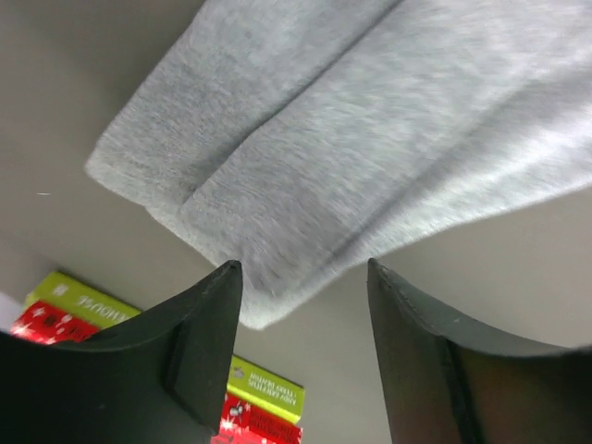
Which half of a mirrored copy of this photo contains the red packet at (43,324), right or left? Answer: right
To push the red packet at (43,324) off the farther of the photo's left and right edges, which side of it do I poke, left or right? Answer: left
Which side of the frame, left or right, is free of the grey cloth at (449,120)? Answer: left
